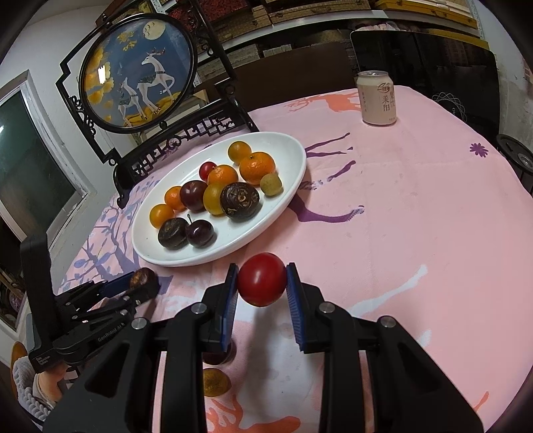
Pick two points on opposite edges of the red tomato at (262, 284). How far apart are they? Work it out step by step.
Actual size ≈ 3.4 cm
Opposite edges: (262, 252), (262, 307)
Size in pixels = 307 − 252 = 55 px
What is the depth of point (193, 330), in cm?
6.2
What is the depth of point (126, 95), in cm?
33.5
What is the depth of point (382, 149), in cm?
23.4
